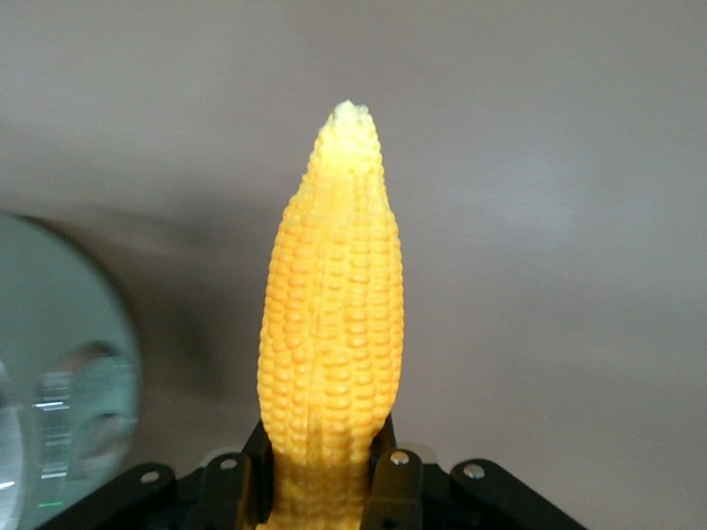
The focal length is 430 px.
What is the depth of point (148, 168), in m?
0.329
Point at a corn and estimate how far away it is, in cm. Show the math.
Position in the image: (329, 359)
Opposite edges: (265, 312), (402, 323)
Apparent size = sqrt((402 - 265)^2 + (323 - 312)^2) = 137 px
Real size ≈ 3.9 cm
Distance = focal length * real size / apparent size = 430 * 3.9 / 137 = 12.2 cm
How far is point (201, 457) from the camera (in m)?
0.370
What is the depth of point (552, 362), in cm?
34.7
